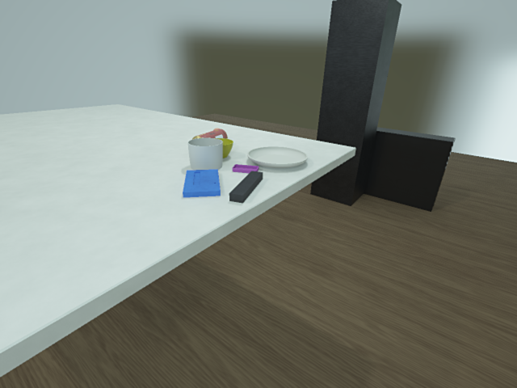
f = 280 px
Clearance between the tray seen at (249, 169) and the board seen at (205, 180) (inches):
1.5
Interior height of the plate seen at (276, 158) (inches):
0.7
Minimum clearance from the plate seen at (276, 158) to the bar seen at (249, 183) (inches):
2.4
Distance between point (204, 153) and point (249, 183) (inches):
6.4
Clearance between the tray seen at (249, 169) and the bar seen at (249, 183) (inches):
1.1
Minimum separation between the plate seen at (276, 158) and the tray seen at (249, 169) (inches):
0.4
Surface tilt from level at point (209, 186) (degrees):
0
